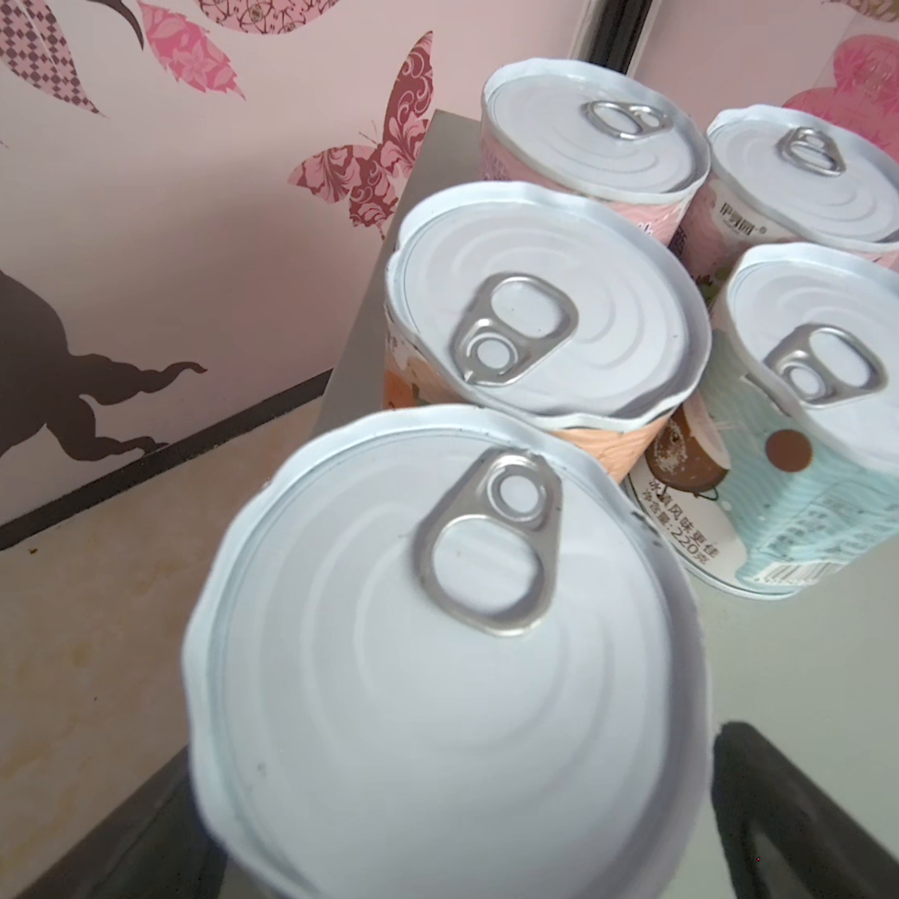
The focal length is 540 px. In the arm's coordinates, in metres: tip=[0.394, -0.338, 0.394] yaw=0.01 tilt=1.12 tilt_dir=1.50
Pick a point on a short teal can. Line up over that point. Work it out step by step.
Short teal can: pixel (847, 420)
Spot straight below the gripper: (466, 764)
Gap right in the picture ≈ 0.081 m
Gap up in the picture ≈ 0.060 m
Picture right, in the arm's axes = (cos(yaw), sin(yaw)) = (cos(0.01), sin(0.01)) = (1.000, 0.010)
Picture up, in the arm's axes = (-sin(yaw), cos(yaw)) = (-0.010, 1.000)
Move = gap right × picture right + gap up × picture up = 0.081 × (1.000, 0.010) + 0.060 × (-0.010, 1.000) = (0.080, 0.061) m
New position = tip + move = (0.394, -0.338) + (0.080, 0.061) = (0.474, -0.277) m
Distance to move = √(0.080² + 0.061²) = 0.101 m
Lined up to begin with (within 0.02 m)? 0.101 ≥ 0.02, so no
